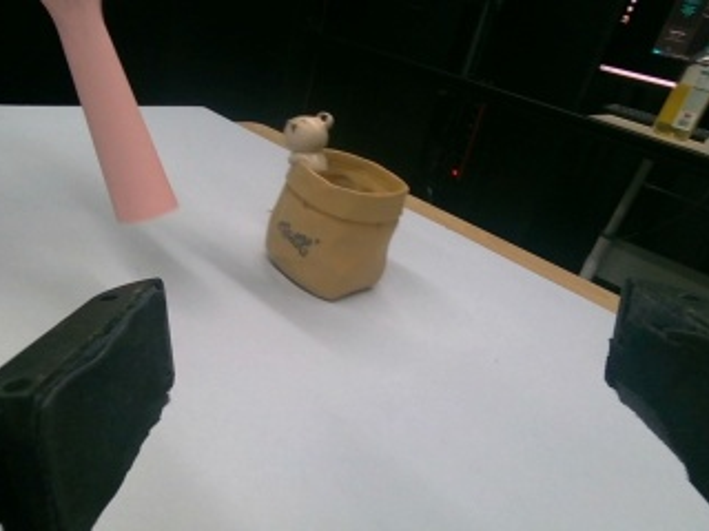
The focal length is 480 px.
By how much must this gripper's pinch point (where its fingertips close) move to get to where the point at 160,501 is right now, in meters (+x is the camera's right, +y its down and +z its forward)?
(-0.077, 0.077, 0.057)

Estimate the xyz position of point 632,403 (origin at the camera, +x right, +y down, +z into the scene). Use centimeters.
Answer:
(4.8, 2.4, 8.3)

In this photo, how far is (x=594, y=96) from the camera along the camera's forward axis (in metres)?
1.469

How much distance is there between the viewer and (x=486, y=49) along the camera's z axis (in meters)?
1.719

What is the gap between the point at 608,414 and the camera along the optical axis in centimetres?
27.6

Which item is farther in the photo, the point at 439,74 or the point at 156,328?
the point at 439,74

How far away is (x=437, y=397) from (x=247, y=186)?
28.5 cm

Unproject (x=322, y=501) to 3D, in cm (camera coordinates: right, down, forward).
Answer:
(-1.2, 9.1, 18.5)

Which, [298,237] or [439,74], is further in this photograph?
[439,74]

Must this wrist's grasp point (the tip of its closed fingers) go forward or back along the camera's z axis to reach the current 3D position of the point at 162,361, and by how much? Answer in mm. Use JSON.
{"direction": "back", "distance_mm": 29}

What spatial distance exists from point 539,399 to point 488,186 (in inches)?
67.86

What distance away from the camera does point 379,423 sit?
228 mm

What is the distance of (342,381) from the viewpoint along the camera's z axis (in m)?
0.247

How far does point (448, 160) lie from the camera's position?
6.710 feet

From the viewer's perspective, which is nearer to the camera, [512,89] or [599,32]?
[599,32]

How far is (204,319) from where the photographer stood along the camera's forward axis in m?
0.265

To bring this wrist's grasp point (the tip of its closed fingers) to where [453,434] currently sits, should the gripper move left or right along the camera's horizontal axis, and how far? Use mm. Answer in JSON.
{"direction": "right", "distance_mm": 40}

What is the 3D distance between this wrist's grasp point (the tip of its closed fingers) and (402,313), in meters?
0.211

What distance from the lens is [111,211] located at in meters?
0.348

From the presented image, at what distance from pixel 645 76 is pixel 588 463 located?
1546 mm

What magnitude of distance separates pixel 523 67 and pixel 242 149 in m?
1.344

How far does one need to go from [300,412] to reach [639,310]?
0.170 meters

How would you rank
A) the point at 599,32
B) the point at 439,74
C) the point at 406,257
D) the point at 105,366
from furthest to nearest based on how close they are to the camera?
the point at 599,32 > the point at 439,74 > the point at 406,257 > the point at 105,366

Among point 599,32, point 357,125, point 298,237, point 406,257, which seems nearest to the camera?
point 298,237

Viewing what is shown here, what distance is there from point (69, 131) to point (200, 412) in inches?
15.23

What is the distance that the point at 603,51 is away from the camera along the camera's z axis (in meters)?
1.407

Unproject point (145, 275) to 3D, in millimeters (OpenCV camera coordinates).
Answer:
(-126, 6, 287)
